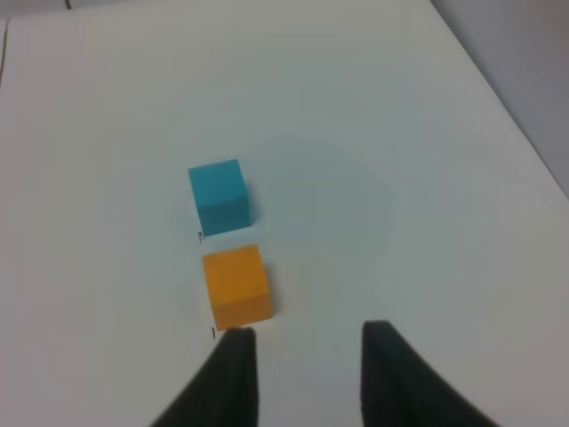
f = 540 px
1. Camera distance of the light blue cube located at (219, 195)? Roughly is fine.
About 42 cm.
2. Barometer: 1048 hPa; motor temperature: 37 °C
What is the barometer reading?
1048 hPa
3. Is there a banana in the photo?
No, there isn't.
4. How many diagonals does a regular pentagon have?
Five diagonals
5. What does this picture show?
It shows a blue cube and an orange cube on a pale surface, with the dark fingers of a gripper at the bottom.
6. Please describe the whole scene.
A blue cube and an orange cube sit near each other on a plain, pale surface. Two dark, blurry gripper fingers reach in from the bottom edge. A grey area is visible past the edge of the surface at the upper right.
